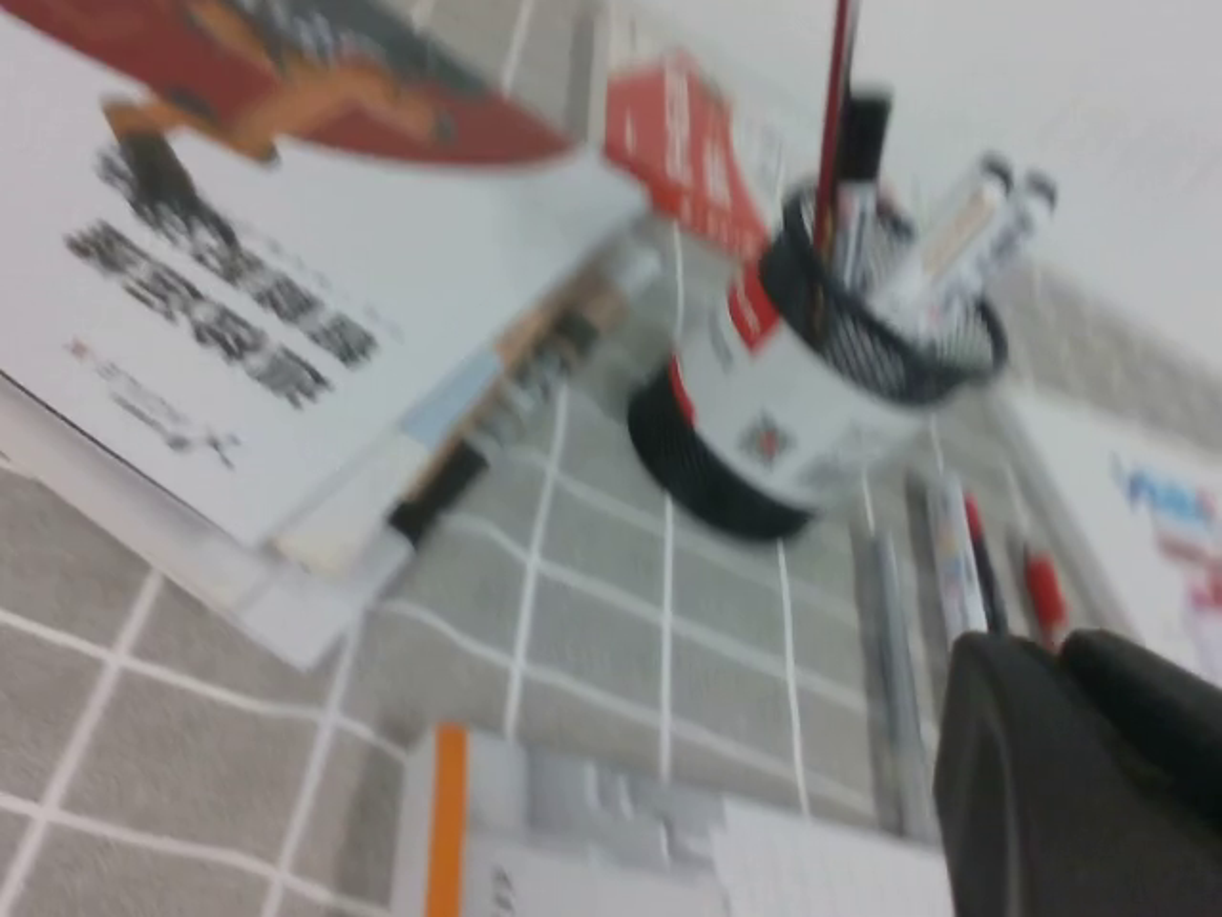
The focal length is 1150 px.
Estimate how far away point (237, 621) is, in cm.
27.5
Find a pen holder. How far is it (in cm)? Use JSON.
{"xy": [791, 390], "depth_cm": 36.3}
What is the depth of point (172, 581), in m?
0.28
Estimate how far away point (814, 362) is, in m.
0.35
